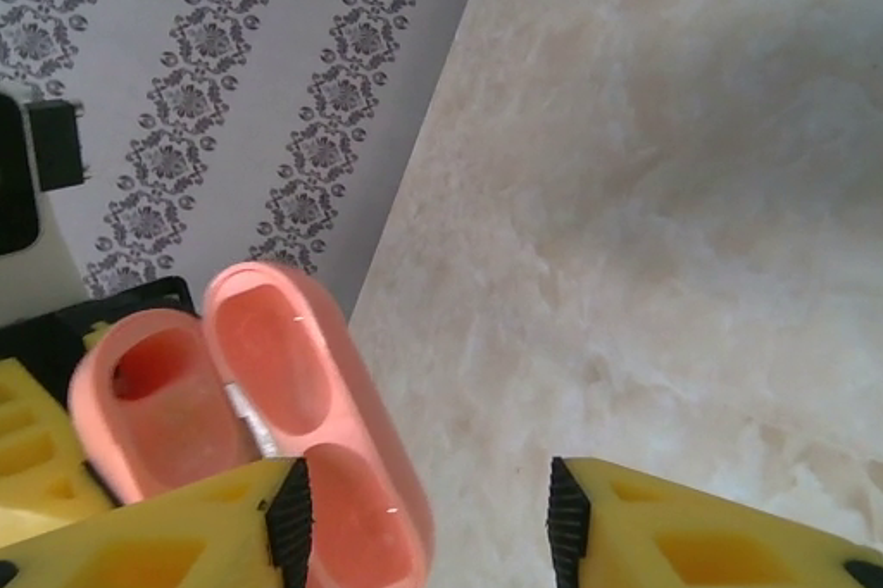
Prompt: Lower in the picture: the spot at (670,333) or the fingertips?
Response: The fingertips are lower in the picture.

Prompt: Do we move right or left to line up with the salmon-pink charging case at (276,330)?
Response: Confirmed: left.

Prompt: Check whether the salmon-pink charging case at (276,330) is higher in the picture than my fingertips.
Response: Yes.

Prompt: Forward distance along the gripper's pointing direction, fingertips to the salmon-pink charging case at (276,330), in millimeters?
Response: Estimated 29 mm.

